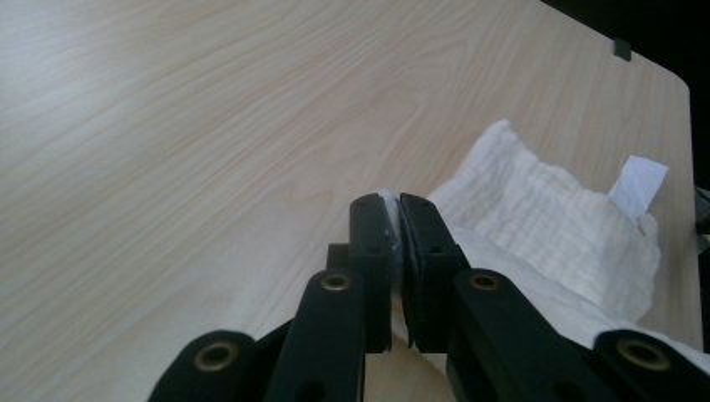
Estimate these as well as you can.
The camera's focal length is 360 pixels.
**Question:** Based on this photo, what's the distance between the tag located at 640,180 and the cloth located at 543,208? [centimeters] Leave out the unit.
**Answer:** 10.8

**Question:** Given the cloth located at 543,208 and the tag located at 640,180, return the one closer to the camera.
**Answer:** cloth

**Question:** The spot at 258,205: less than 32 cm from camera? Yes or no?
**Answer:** Yes.

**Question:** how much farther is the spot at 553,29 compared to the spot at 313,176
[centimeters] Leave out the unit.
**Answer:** 20.3

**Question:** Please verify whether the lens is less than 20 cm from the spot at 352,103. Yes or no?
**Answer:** No.

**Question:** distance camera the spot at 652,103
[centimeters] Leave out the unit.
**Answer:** 38.3

